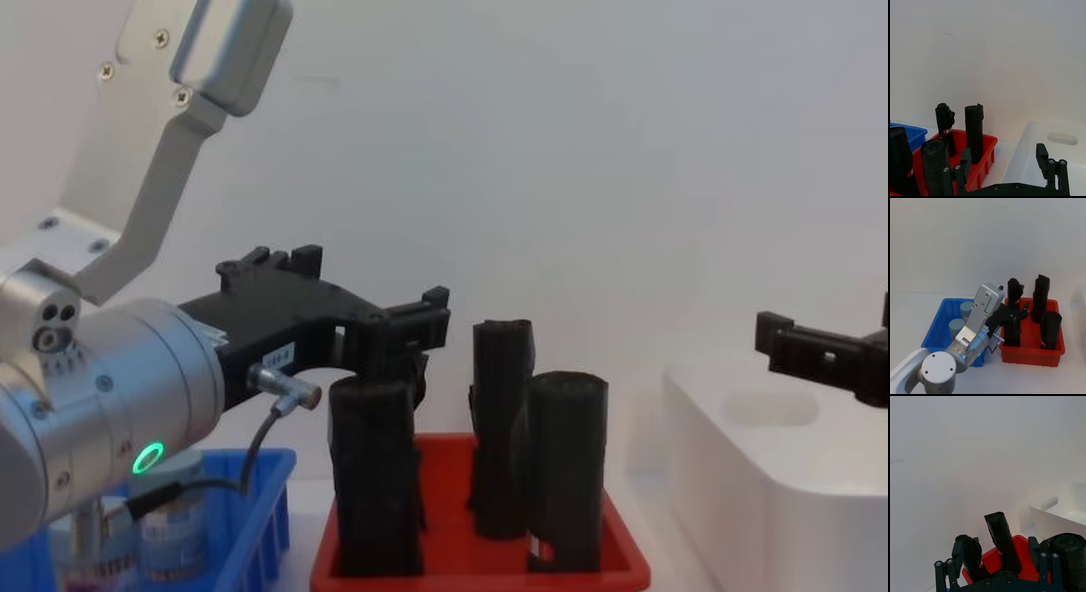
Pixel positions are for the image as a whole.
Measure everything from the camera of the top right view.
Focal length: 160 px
Q1. Point (x=946, y=56) and point (x=903, y=157): which is further from the camera?
A1. Point (x=946, y=56).

Q2. The white box seen at (x=1066, y=155) and point (x=995, y=136): which is further from the camera?
A2. Point (x=995, y=136).

Q3. Point (x=1027, y=101) and point (x=1045, y=9): which is further from the camera?
A3. Point (x=1027, y=101).

